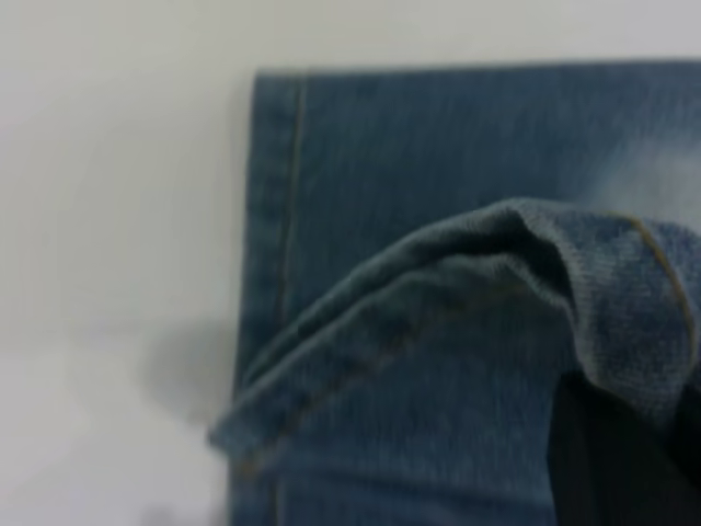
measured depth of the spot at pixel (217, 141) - 0.233 m
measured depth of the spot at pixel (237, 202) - 0.227 m
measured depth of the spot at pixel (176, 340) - 0.210 m
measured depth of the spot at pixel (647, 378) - 0.111 m
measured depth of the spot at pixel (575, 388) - 0.119 m
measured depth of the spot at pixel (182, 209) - 0.223 m
